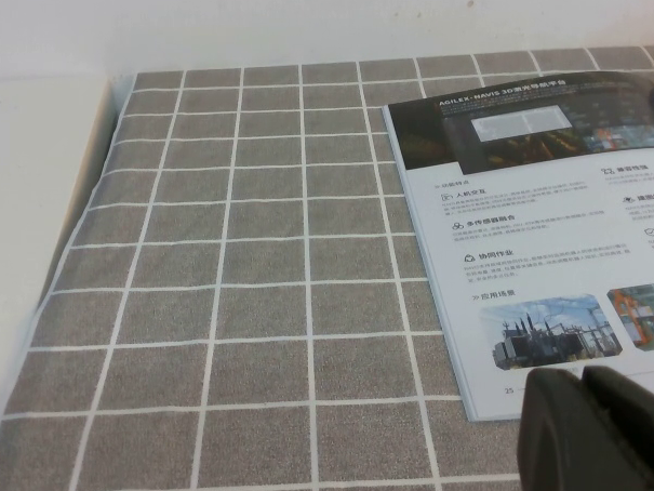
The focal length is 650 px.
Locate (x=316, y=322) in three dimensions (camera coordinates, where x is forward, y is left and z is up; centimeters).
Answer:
(32.9, 0.5, -3.9)

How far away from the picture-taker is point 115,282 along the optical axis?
1.160 ft

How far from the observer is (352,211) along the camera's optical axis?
400mm

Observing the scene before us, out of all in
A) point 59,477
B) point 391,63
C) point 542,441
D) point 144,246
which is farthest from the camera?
point 391,63

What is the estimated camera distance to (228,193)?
0.42 m

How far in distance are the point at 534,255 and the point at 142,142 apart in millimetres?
280

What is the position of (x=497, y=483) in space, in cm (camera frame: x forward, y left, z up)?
(26.0, -6.7, -9.4)

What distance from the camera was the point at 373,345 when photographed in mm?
316

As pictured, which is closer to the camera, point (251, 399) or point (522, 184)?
point (251, 399)

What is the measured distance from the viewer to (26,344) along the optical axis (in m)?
0.32

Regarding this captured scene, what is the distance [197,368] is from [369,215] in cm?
14.5

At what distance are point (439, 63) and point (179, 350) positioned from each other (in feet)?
1.16

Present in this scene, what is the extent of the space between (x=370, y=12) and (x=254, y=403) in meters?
0.36

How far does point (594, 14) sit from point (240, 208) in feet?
1.17

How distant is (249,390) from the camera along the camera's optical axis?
0.974ft

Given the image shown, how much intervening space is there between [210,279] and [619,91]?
325 millimetres

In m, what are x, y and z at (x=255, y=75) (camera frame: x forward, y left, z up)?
(0.547, 0.060, 0.142)

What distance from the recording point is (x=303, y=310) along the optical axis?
33.5 cm

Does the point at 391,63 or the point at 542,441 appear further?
the point at 391,63

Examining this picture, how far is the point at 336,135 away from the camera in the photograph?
1.539 feet

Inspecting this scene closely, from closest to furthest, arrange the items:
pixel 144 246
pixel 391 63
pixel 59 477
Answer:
1. pixel 59 477
2. pixel 144 246
3. pixel 391 63

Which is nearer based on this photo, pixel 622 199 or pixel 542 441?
pixel 542 441

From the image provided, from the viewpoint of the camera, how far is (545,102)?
47.4 cm
